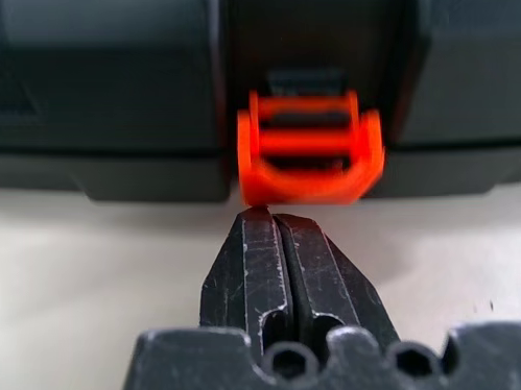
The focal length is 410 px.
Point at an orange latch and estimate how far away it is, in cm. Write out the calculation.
Position in the image: (333, 154)
Edges: (238, 148), (382, 148)
Apparent size = 382 − 238 = 144 px
Actual size ≈ 2.6 cm
Distance from the camera = focal length × actual size / apparent size = 410 × 2.6 / 144 = 7.4 cm
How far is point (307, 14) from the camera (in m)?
0.070
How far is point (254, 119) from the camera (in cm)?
7.9
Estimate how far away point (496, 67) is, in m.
0.071
